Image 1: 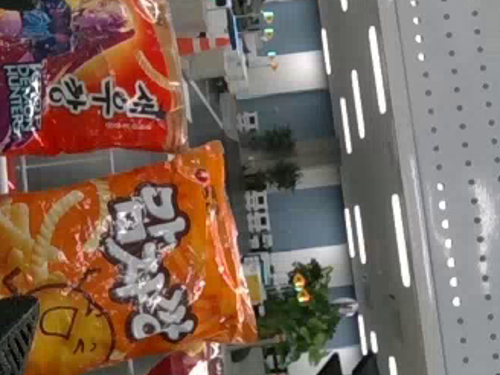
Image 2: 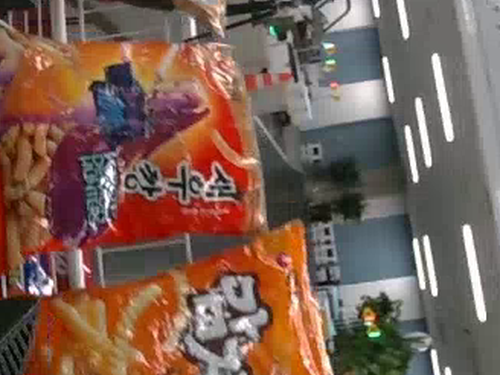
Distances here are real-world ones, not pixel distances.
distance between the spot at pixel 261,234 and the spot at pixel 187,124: 11 cm
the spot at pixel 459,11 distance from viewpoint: 47 cm
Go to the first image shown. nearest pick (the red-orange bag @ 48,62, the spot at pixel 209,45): The red-orange bag @ 48,62
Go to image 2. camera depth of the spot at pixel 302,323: 46 cm
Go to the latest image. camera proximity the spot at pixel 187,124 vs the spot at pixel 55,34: The spot at pixel 187,124
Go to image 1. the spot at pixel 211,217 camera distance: 49 cm
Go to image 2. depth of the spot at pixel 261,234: 50 cm
